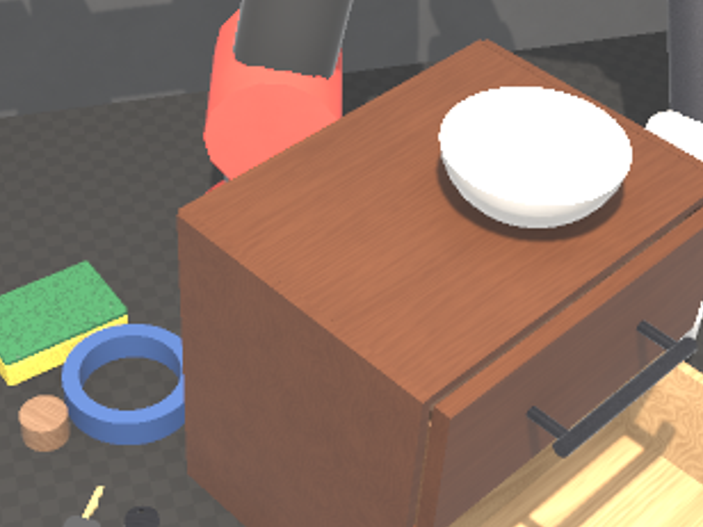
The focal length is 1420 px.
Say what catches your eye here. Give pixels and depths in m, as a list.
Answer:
- sponge (44, 320): 1.073 m
- cylinder (44, 423): 1.007 m
- bowl (532, 156): 0.891 m

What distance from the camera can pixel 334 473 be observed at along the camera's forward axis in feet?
2.785

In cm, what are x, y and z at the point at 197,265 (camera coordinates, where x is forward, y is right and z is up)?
(85.3, -9.3, -0.1)

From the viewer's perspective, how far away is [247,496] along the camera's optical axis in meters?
0.953

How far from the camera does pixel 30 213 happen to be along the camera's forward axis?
120.5 cm

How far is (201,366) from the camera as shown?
91.2cm

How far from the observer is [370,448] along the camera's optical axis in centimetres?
80.4

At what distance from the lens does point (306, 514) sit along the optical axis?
35.47 inches

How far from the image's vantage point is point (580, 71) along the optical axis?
1.400 metres

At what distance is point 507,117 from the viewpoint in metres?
0.889
